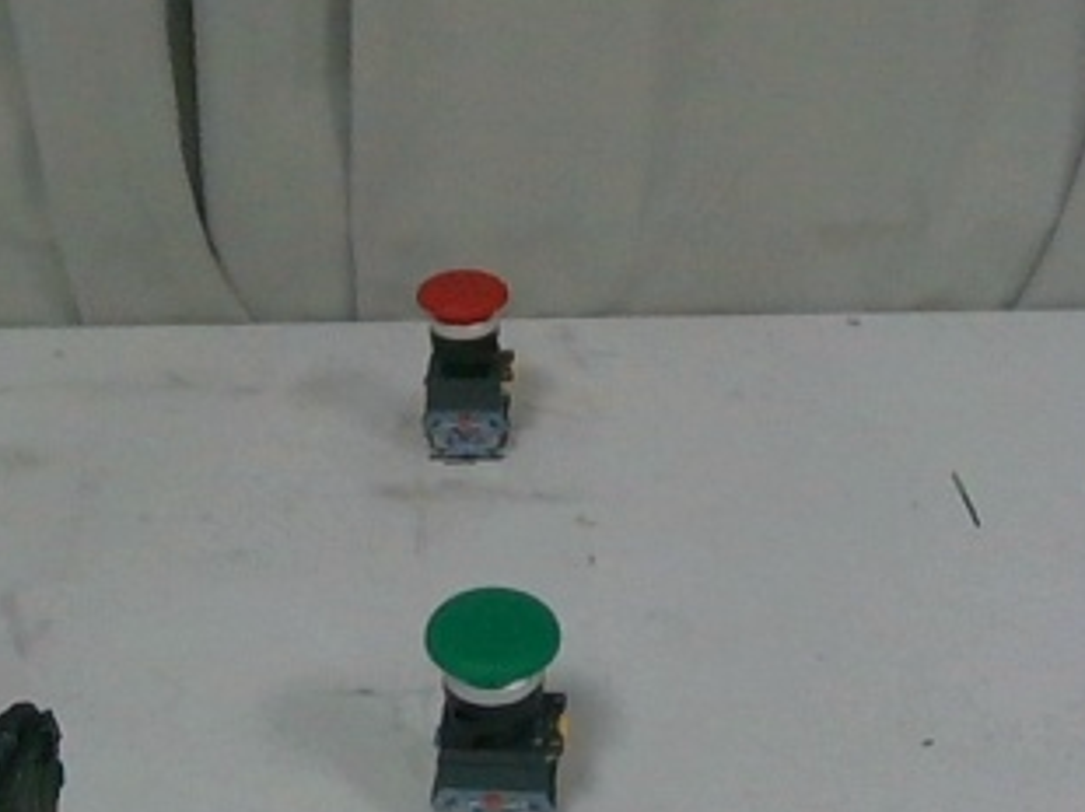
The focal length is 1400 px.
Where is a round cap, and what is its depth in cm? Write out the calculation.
Location: (495, 635)
Opposite edges: (425, 638), (558, 638)
Size in the image = 558 − 425 = 133 px
True size ≈ 3.8 cm
Depth = focal length × true size / size in the image = 1400 × 3.8 / 133 = 40.0 cm
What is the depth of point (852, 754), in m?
0.45
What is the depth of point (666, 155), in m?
0.65
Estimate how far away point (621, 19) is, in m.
0.61
